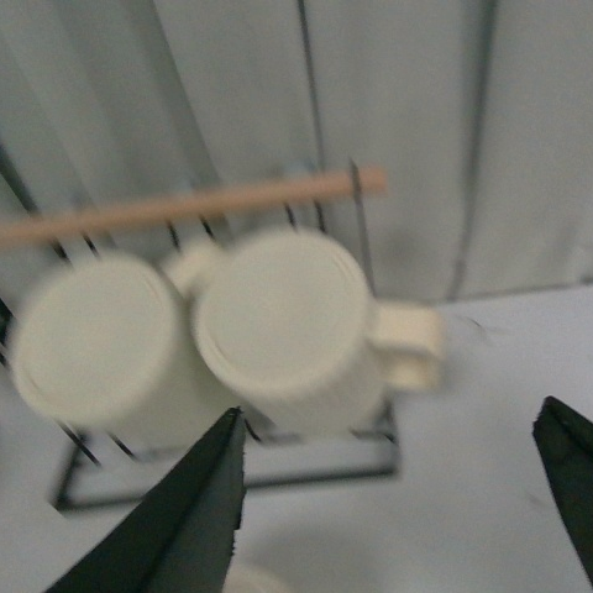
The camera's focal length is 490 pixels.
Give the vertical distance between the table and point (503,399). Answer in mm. 0
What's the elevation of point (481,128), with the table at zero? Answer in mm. 165
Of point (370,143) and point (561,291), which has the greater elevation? point (370,143)
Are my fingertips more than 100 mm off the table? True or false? true
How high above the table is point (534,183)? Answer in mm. 118
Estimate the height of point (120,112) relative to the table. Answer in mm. 205
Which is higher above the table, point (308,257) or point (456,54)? point (456,54)
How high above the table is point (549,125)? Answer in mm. 159
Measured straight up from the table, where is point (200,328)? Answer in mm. 159
